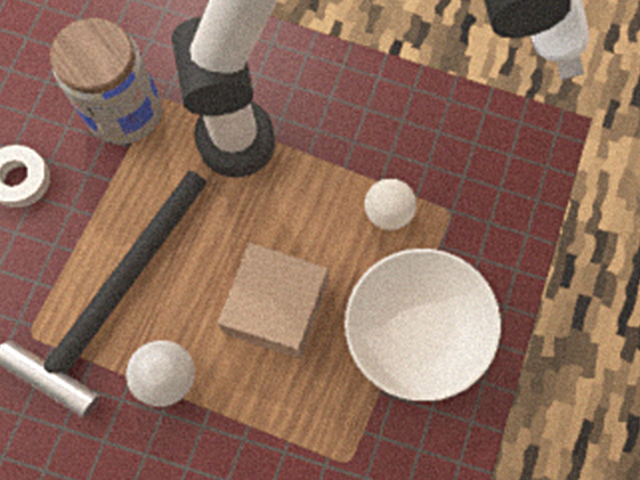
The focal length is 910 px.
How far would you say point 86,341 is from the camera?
0.988 meters

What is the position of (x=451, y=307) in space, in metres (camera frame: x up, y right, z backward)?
(-0.075, 0.144, -0.994)

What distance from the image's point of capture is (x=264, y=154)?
103.1 centimetres

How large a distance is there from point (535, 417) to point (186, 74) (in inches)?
42.30

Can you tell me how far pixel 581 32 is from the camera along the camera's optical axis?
81.4cm

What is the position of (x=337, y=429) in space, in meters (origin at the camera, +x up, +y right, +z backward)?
(-0.200, 0.019, -0.965)

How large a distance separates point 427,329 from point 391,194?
0.153m

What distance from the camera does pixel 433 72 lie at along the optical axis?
3.574 feet

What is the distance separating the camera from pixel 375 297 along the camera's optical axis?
0.988 metres

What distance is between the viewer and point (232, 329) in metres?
0.953

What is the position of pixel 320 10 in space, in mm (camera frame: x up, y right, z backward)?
(487, 1, -1953)

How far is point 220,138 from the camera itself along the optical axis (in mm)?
998

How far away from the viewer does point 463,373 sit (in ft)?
3.122

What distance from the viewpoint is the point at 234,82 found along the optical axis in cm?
86.1
